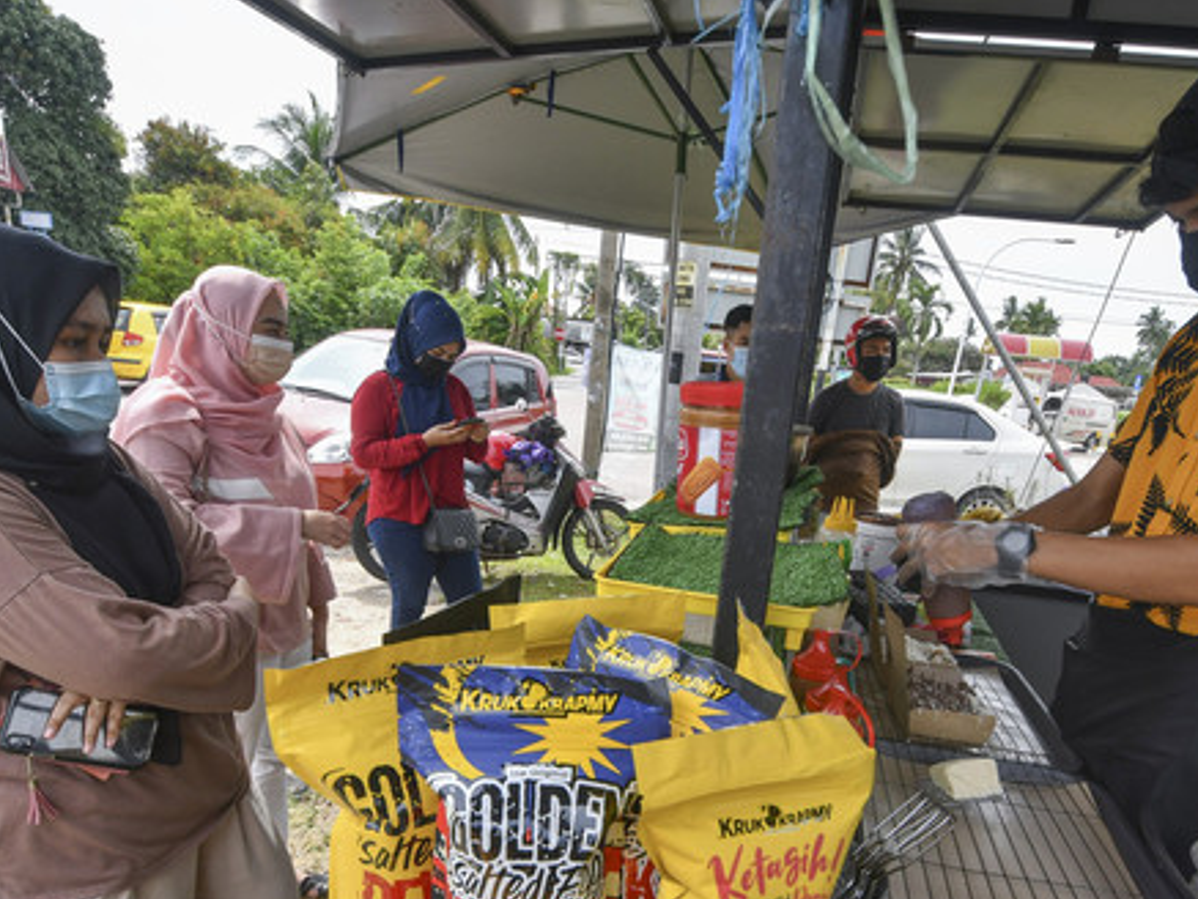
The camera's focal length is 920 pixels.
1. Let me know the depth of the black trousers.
The camera sees the black trousers at a depth of 111.0 cm.
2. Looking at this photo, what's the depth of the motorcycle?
From the viewpoint of this photo, the motorcycle is 449.9 cm away.
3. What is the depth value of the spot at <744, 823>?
The spot at <744, 823> appears at a camera distance of 55.2 cm.
